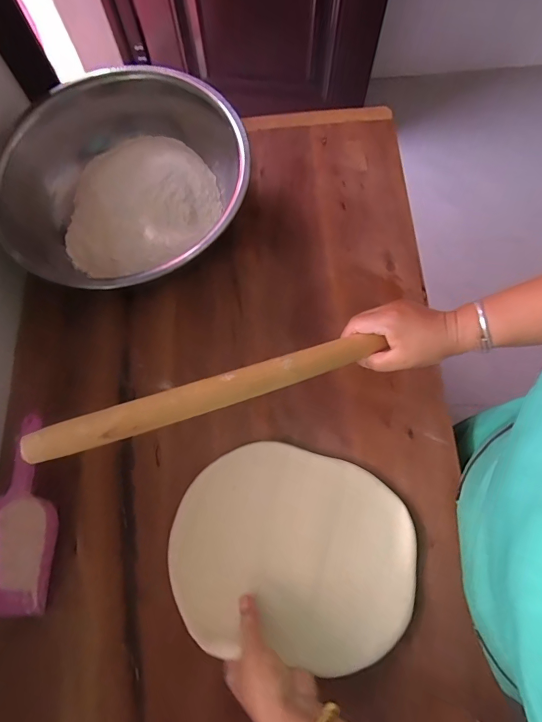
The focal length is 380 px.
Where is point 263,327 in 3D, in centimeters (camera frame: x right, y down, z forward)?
(-1.2, -4.8, 56.7)

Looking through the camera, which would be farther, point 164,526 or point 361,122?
point 361,122

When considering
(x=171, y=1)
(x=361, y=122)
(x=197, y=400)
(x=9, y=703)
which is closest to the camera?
(x=197, y=400)

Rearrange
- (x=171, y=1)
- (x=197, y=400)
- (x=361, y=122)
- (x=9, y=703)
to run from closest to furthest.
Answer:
(x=197, y=400)
(x=9, y=703)
(x=361, y=122)
(x=171, y=1)

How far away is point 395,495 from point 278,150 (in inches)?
22.29

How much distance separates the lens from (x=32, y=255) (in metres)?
0.474

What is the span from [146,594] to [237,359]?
1.063 ft

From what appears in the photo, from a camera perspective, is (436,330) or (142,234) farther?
(142,234)

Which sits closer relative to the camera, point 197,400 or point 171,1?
point 197,400

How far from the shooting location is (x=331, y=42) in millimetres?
1307

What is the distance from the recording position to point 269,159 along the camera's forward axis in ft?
2.125

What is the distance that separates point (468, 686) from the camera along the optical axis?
42.0 cm

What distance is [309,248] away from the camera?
59.3cm

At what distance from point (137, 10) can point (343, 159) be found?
1.232m

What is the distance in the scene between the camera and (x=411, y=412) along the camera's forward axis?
0.516 meters

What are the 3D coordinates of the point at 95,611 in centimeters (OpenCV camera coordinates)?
(-21.3, 30.4, 44.7)

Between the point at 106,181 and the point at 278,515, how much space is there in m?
0.542

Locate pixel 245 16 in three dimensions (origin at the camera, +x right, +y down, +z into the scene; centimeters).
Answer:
(-7.7, -101.6, 115.9)

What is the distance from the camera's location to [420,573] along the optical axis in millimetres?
454

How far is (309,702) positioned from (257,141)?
0.759 metres

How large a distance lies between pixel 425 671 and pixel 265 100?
1.670 meters

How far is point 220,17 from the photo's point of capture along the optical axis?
117.4 centimetres

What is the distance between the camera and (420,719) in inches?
15.64
